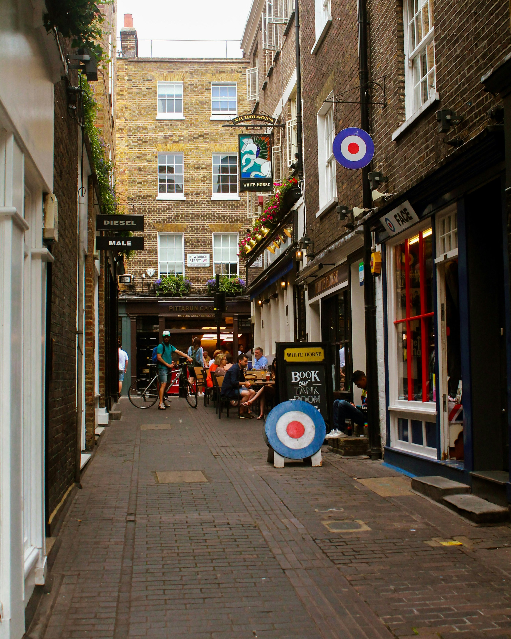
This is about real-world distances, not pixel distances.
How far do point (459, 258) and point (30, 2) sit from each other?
16.2 feet

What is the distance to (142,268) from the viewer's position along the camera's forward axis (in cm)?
2922

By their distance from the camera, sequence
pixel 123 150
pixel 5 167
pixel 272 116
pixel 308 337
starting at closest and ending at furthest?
1. pixel 5 167
2. pixel 308 337
3. pixel 272 116
4. pixel 123 150

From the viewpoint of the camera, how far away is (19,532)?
13.0 ft

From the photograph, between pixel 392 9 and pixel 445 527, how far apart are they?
6.95m

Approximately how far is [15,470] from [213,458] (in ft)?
20.1

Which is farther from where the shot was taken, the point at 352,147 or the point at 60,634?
the point at 352,147

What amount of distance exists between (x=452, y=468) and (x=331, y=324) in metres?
6.80

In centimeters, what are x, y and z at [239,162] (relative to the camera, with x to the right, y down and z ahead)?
(-43, -438, 1880)

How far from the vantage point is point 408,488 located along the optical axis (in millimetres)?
7766

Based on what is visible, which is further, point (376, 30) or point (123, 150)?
point (123, 150)

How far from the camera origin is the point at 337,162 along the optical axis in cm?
1114

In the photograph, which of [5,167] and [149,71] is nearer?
[5,167]

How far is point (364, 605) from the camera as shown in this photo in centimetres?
439

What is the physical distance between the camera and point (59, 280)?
20.7 ft

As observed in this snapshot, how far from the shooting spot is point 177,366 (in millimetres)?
19125

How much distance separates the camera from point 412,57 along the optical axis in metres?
9.02

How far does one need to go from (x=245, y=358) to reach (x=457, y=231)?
29.2ft

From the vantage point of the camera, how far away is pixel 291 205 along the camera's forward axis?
1655 cm

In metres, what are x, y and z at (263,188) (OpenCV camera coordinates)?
(0.21, -3.58, 18.50)

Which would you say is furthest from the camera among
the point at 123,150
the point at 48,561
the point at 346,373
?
the point at 123,150

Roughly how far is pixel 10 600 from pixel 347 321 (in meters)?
9.46

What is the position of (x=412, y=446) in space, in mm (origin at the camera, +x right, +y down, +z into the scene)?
(2057, 1670, 8867)
